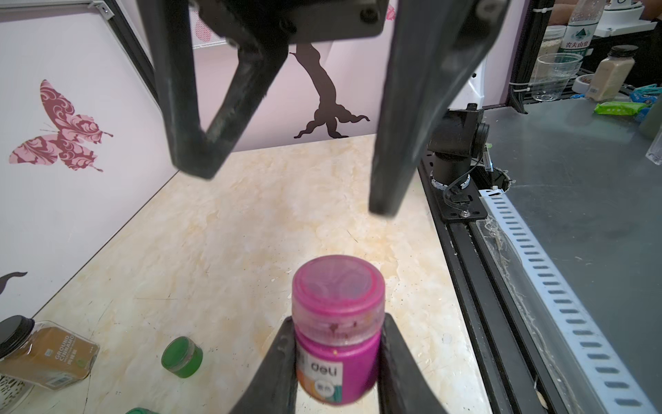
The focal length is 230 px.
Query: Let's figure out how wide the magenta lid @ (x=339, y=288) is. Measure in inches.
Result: 1.2 inches.
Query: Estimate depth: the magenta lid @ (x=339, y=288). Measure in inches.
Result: 3.1 inches.
